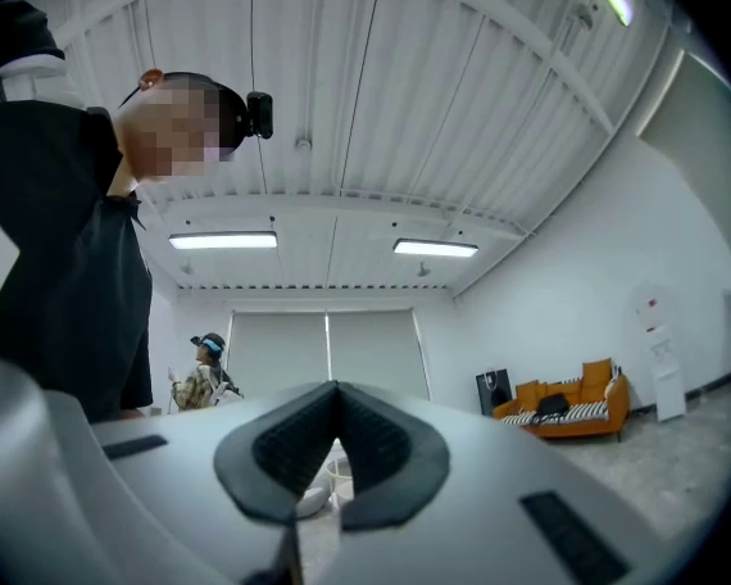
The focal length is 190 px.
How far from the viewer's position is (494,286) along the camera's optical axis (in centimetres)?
333.5

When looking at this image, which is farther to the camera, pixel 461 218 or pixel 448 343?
pixel 448 343

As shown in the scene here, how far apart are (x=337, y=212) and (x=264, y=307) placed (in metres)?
2.39

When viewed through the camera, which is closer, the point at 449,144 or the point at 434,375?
the point at 449,144

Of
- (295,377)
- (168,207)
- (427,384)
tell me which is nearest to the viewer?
(168,207)

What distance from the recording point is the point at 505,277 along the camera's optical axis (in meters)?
3.10

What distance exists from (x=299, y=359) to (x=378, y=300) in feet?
6.13

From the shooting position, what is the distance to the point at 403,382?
3419 mm

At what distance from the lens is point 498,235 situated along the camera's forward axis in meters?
2.52

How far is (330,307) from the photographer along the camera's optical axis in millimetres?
3593

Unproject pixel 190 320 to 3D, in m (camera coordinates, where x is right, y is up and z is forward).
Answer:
(-3.213, -0.530, 2.732)

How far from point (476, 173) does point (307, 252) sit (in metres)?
2.30

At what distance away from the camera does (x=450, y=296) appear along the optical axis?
4371 millimetres

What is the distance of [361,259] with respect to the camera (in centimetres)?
293.5

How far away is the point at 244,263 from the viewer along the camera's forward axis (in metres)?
2.54

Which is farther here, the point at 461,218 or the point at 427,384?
the point at 427,384

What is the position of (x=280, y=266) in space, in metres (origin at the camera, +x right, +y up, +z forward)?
(-1.292, 0.404, 2.753)

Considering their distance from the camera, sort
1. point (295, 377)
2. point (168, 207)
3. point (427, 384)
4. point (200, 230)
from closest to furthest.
point (168, 207)
point (200, 230)
point (295, 377)
point (427, 384)

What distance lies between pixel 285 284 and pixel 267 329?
890 mm

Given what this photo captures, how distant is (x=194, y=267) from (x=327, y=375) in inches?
112.71

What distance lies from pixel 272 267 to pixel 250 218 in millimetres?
992

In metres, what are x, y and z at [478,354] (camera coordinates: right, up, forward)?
(2.305, -1.240, 3.601)

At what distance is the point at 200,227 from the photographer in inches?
69.58
